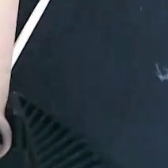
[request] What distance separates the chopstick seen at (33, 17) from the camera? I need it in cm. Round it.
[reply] ~21 cm
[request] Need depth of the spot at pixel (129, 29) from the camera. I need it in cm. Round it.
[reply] ~27 cm
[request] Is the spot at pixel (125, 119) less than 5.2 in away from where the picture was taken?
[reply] no
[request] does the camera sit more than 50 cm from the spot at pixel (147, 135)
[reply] no
